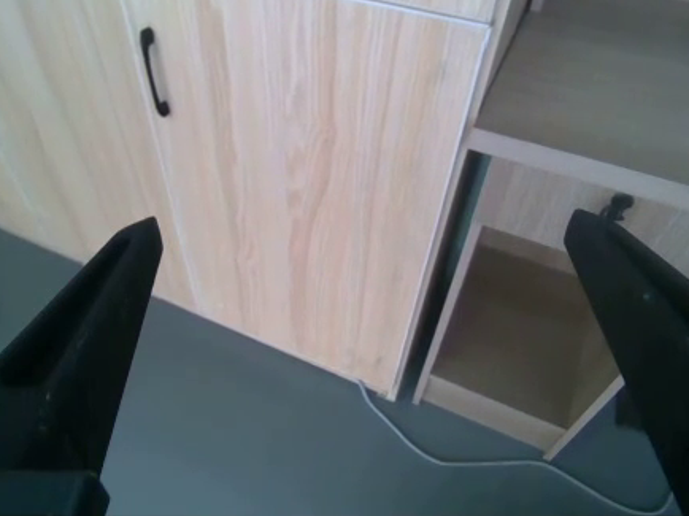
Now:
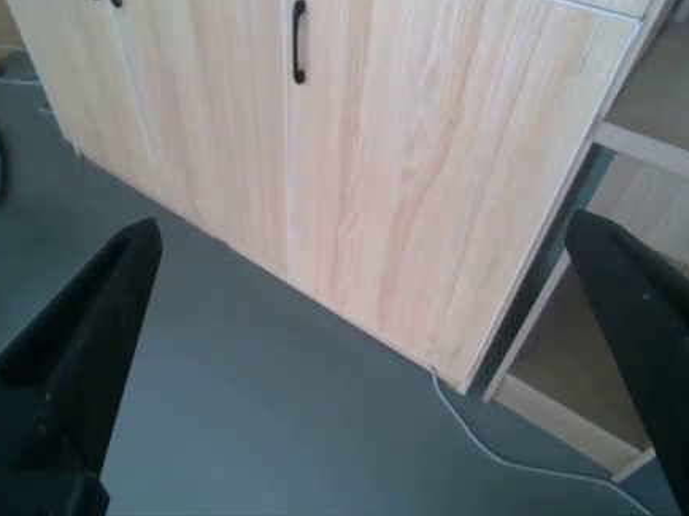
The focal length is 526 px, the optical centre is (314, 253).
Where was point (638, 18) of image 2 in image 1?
[488, 23]
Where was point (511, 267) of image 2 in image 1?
[414, 277]
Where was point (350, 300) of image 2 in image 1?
[264, 327]
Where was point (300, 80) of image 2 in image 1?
[165, 112]
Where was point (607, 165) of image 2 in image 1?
[485, 171]
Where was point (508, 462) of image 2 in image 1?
[445, 462]
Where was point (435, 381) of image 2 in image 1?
[364, 392]
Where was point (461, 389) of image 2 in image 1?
[390, 397]
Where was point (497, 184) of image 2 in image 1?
[384, 199]
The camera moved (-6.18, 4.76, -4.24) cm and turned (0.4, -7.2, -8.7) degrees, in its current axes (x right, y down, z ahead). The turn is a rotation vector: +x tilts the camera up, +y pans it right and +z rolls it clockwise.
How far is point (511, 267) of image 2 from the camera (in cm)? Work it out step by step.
In image 1: (414, 277)
Lens distortion: small
Without the rotation = (414, 277) rotated by (-0.4, 7.2, 8.7) degrees = (479, 302)
Disparity in y = 302 - 267 = 35 px
Pixels from centre = 302 - 253 = 49 px
Depth = (focal length × move down - pixels from centre × move ahead) / disparity = (526 × 4.76 - 49 × (-4.24)) / 35 = (2503.76 - (-207.76)) / 35 = 2711.52 / 35 = 77.5 cm
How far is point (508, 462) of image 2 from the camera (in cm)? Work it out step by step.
In image 1: (445, 462)
Lens distortion: small
Without the rotation = (445, 462) rotated by (-0.4, 7.2, 8.7) degrees = (483, 497)
Disparity in y = 497 - 462 = 35 px
Pixels from centre = 497 - 253 = 244 px
Depth = (focal length × move down - pixels from centre × move ahead) / disparity = (526 × 4.76 - 244 × (-4.24)) / 35 = (2503.76 - (-1034.56)) / 35 = 3538.32 / 35 = 101.1 cm
